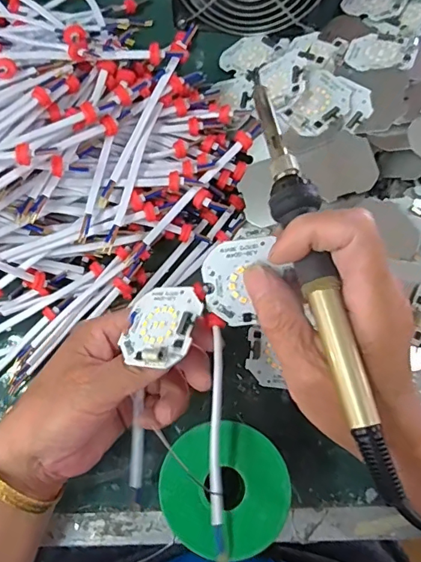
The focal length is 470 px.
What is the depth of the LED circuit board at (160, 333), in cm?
24.7
